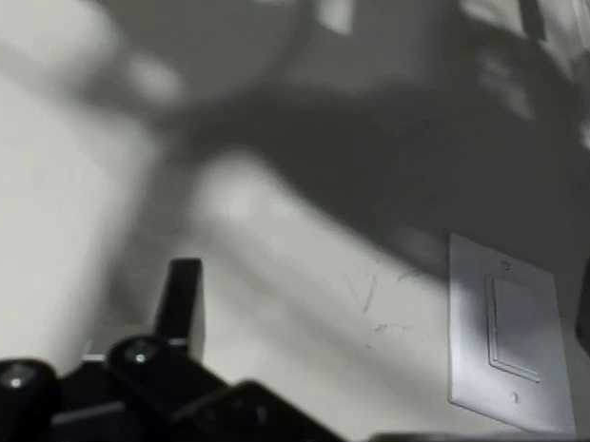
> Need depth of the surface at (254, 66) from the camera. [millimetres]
Maybe 486 mm.
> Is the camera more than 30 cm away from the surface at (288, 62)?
Yes.
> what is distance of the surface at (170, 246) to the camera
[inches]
The surface at (170, 246) sits about 14.7 in away.
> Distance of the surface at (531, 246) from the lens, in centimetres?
Looks like 48.9 cm.
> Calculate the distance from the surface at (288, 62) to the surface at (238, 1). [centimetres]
It comes to 6.6 cm.
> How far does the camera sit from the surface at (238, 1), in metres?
0.522 m from the camera.
